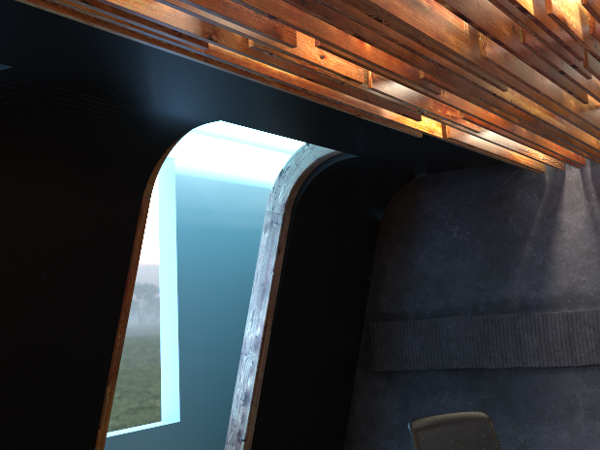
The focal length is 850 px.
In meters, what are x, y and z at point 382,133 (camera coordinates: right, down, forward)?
(0.57, -0.63, 5.82)

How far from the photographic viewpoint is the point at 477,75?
400 centimetres

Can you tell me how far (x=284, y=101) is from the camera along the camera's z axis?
188 inches

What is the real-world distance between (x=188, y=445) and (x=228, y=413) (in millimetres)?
586

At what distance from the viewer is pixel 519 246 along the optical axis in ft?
24.6

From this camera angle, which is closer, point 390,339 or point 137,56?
point 137,56

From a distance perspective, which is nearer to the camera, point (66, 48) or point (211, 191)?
point (66, 48)

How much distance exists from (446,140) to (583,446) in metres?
3.12

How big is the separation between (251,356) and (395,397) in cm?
177

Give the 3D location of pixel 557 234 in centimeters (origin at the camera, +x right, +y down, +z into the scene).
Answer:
(223, 8, 733)

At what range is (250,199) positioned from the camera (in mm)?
8576

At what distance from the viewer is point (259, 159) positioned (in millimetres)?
8769

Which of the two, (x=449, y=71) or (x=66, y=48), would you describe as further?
(x=449, y=71)

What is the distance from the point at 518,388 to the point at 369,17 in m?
5.03

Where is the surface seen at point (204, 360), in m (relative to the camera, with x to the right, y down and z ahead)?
(-0.84, 1.17, 7.75)

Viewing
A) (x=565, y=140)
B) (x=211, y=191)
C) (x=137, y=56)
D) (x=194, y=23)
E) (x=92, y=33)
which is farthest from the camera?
(x=211, y=191)

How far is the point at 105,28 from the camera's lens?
10.1 ft

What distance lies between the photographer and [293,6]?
293 cm

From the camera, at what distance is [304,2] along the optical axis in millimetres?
2954

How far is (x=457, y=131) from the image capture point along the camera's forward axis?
5.58 meters

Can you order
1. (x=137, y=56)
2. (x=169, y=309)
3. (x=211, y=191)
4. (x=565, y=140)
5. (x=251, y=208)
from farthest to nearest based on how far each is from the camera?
(x=251, y=208) → (x=211, y=191) → (x=169, y=309) → (x=565, y=140) → (x=137, y=56)

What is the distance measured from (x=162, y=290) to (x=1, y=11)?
4646 mm

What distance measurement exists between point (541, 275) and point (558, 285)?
17cm
